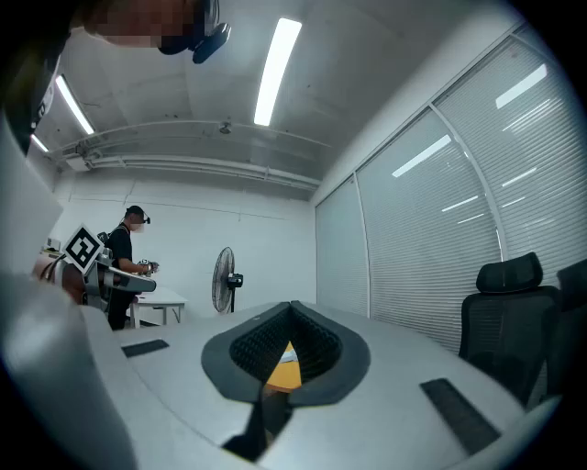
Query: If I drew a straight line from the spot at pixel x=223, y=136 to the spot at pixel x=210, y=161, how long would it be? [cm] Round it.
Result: 67 cm
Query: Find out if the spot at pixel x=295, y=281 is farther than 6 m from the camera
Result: no
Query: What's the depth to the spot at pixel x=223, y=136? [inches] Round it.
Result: 86 in
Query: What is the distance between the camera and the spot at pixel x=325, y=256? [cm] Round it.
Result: 216 cm
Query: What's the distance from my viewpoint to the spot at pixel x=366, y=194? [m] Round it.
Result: 1.45 m
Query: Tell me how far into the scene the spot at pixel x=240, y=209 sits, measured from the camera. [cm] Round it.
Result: 256 cm
